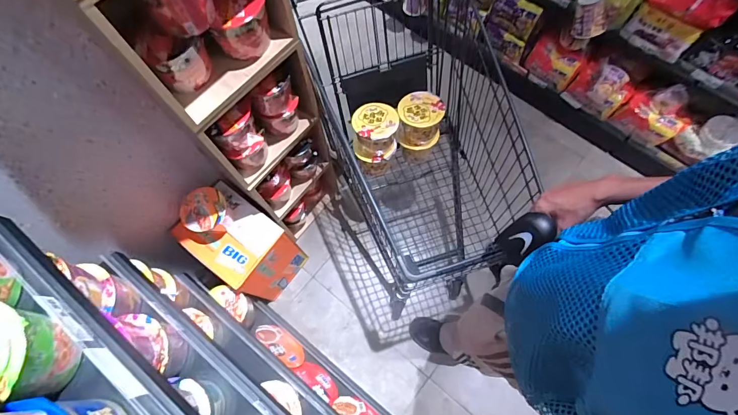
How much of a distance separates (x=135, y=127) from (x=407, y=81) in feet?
2.352

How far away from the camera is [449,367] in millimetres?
1339

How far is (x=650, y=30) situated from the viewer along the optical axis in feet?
3.808

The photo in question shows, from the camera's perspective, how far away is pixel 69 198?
0.790 meters

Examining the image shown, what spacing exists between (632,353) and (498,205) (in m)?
0.745

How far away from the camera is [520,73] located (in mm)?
1553

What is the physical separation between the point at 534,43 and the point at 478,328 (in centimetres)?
125.4

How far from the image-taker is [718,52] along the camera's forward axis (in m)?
1.091

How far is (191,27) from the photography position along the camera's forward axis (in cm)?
61.1

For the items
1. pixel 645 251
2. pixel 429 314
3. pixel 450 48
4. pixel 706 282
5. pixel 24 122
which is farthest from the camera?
pixel 450 48

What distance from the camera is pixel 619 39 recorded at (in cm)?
127.8

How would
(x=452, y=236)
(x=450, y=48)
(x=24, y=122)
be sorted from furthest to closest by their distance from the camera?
(x=450, y=48) > (x=452, y=236) > (x=24, y=122)

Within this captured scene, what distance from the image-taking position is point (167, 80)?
2.158ft

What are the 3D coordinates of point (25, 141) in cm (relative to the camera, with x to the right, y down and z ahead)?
(-62.2, -12.0, 65.3)

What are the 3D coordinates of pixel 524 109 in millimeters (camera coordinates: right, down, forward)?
(698, -441, 1615)

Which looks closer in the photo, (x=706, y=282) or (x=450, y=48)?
(x=706, y=282)

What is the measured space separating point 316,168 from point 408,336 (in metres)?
0.722

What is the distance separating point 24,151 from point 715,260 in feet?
3.187

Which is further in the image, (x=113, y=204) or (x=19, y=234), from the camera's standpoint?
(x=113, y=204)

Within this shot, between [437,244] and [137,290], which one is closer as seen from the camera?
[137,290]

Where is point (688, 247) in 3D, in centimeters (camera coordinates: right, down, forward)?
(24.6, 3.1, 27.7)

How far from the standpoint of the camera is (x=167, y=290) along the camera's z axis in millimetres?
949

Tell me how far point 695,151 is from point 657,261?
1.448 m
